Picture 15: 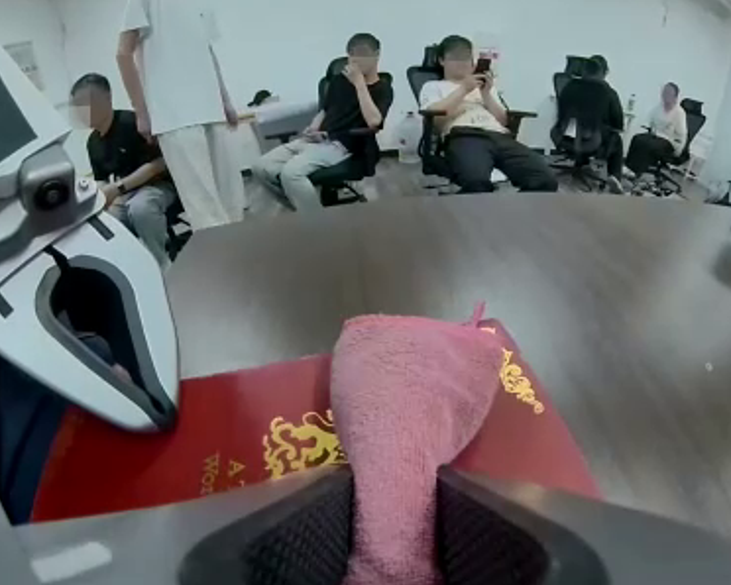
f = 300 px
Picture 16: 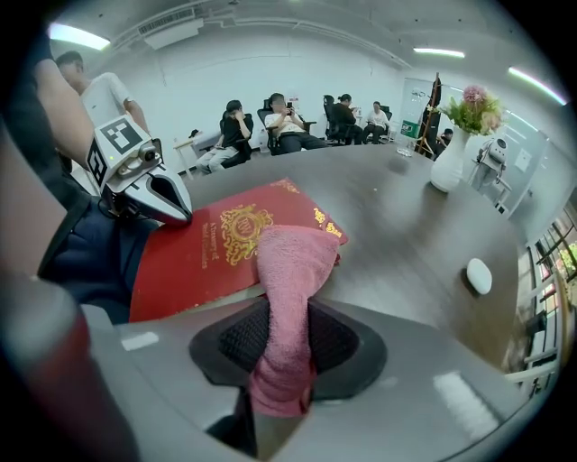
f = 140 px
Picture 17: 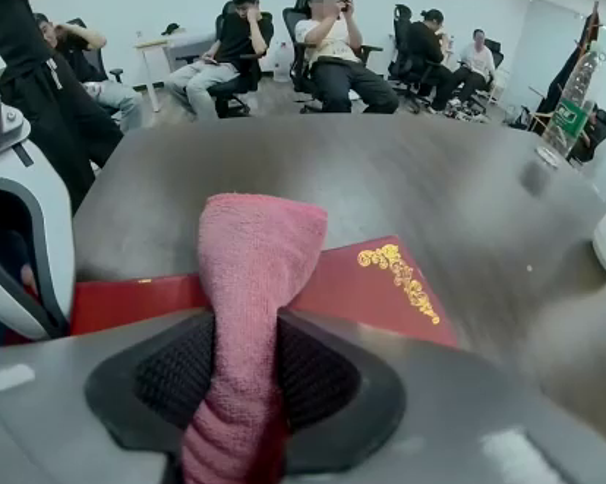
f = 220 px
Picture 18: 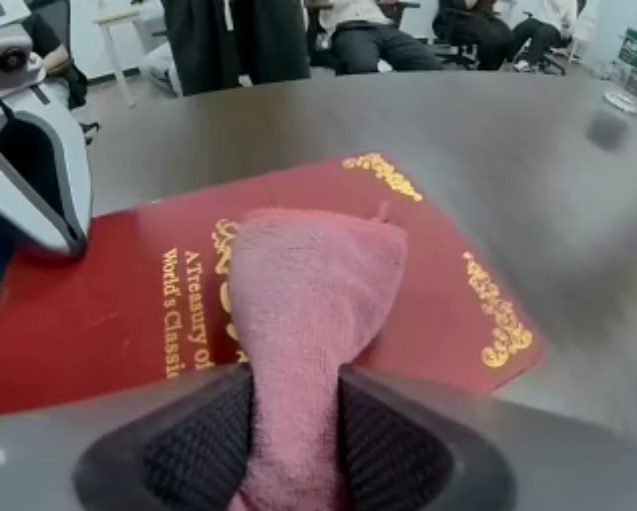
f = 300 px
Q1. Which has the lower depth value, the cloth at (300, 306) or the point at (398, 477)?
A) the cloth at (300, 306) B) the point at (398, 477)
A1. B

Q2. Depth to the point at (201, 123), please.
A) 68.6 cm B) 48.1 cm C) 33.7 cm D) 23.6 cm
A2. C

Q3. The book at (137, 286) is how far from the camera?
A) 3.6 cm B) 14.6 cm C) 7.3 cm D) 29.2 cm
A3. B

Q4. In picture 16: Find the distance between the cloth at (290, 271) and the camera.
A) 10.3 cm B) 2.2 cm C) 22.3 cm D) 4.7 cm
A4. A

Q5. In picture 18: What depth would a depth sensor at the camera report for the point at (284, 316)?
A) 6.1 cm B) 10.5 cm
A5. B

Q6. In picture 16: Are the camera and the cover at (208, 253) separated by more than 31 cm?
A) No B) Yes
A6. A

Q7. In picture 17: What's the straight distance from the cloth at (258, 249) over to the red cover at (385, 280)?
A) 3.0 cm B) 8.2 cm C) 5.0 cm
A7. B

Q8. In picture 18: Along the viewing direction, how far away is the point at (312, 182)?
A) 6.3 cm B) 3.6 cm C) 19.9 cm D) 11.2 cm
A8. C

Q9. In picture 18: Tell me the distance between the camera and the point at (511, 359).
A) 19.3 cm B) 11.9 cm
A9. B

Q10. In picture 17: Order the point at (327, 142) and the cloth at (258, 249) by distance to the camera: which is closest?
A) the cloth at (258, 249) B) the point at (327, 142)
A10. A

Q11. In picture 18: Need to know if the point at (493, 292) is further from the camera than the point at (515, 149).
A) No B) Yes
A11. A

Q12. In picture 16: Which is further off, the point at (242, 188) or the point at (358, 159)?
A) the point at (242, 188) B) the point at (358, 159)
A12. B

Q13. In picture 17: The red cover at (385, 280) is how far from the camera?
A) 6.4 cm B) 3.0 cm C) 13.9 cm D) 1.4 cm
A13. C

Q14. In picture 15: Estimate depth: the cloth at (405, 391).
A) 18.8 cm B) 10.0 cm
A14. B

